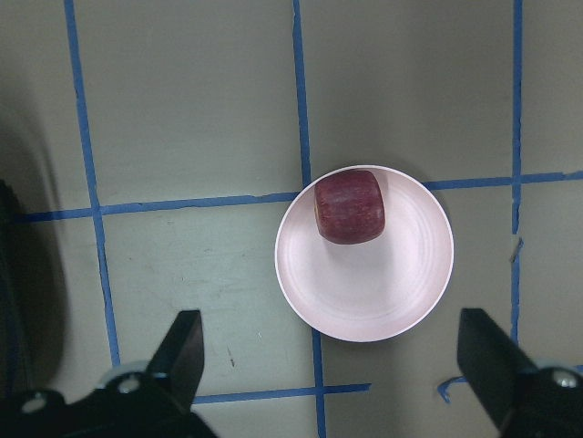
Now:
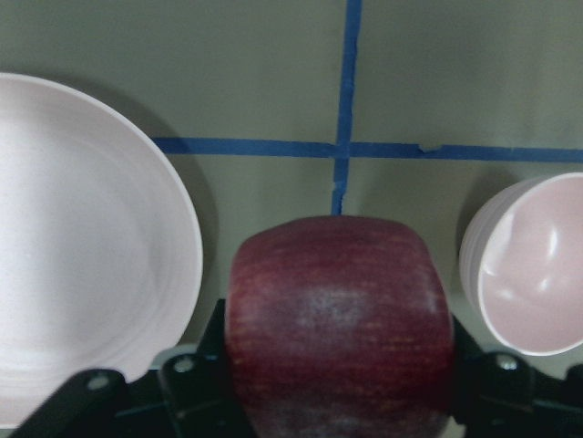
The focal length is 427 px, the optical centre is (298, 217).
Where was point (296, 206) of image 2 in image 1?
[492, 214]
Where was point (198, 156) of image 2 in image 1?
[438, 191]
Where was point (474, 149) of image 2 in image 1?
out of view
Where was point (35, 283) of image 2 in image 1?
[359, 264]
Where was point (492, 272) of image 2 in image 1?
out of view
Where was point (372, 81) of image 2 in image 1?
[532, 140]
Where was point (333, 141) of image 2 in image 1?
[511, 176]
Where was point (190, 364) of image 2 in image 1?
on the gripper
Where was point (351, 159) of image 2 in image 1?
[522, 185]
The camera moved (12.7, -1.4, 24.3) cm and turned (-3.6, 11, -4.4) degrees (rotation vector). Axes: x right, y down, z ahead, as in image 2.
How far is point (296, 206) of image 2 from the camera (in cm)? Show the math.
Same point in image 1: (492, 214)
Lens distortion: small
Corrected for the turn = (492, 214) rotated by (3.6, -11, 4.4) degrees = (401, 199)
Disparity in x = 401 − 296 = 105 px
Pixels from centre = 401 − 298 = 103 px
Depth = (focal length × move right − pixels from centre × move ahead) ÷ disparity = (427 × 12.7 − 103 × 24.3) ÷ 105 = (5422.9 − 2502.9) ÷ 105 = 2920 ÷ 105 = 27.8 cm
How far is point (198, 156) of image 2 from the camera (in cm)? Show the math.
Same point in image 1: (438, 191)
Lens distortion: small
Corrected for the turn = (438, 191) rotated by (3.6, -11, 4.4) degrees = (355, 173)
Disparity in x = 355 − 198 = 157 px
Pixels from centre = 355 − 298 = 57 px
Depth = (focal length × move right − pixels from centre × move ahead) ÷ disparity = (427 × 12.7 − 57 × 24.3) ÷ 157 = (5422.9 − 1385.1) ÷ 157 = 4037.8 ÷ 157 = 25.7 cm
